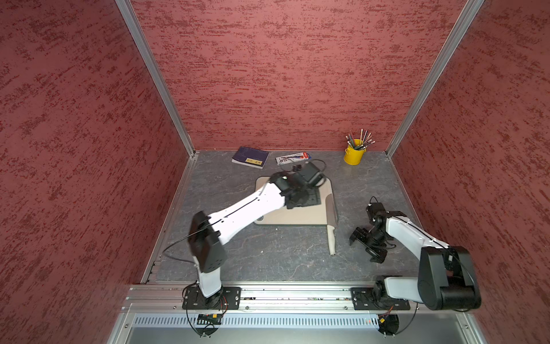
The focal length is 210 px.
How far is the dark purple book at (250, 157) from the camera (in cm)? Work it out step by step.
Opposite edges: (235, 153), (265, 161)
Real size ~ 18.8 cm
Size in pixels = sqrt((265 - 235)**2 + (161 - 153)**2) = 31 px
Distance from the camera = focal length * real size / size in pixels = 210 * 18.8 / 31 = 127.4 cm
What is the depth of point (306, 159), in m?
1.186
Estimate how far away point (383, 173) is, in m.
1.151
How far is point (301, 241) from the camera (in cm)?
89.5
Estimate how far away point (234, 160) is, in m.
1.165
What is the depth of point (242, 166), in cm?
115.9
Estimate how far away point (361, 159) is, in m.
1.167
